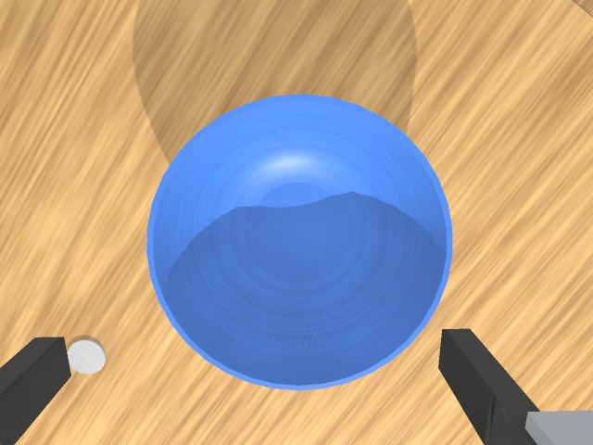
Q1. Give the sideways, vertical and forward/back distances from the fingertips to the coin @ column 86, row 356.
A1. Left: 0.126 m, then down: 0.091 m, then forward: 0.133 m

Q2. Please report the distance between the fingertips and the bowl @ column 299, row 242.
A2. 0.136 m

Q3. Robot, how far are your fingertips from point column 391, row 148?
A3. 0.127 m

Q4. Say whether the arm needs to shift left or right to align with point column 82, row 129.
A4. Left

Q5. Does the robot need to move its hand up or down, as its camera sees things, to point at point column 82, row 129?
A5. Up

Q6. From the camera, how far is point column 78, row 273?
A6. 0.249 m

Q7. How far sideways must you move the gripper to be aligned with point column 78, row 273?
A7. Left: 0.126 m

